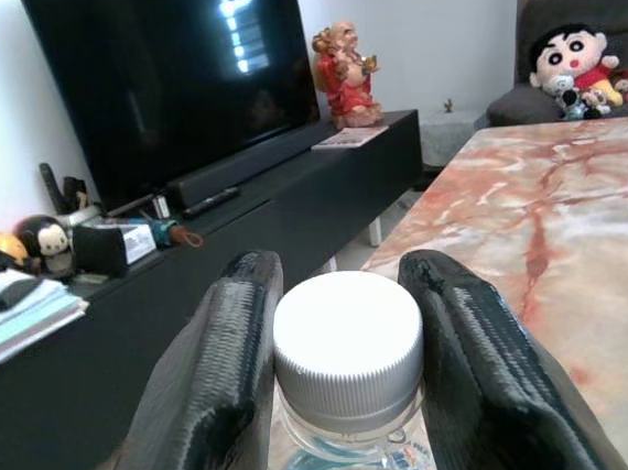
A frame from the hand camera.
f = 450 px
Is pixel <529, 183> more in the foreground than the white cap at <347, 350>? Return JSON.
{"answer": false}
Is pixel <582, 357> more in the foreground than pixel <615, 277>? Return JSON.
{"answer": true}
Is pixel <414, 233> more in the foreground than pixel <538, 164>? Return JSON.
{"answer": true}
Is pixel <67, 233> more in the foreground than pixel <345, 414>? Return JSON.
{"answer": false}
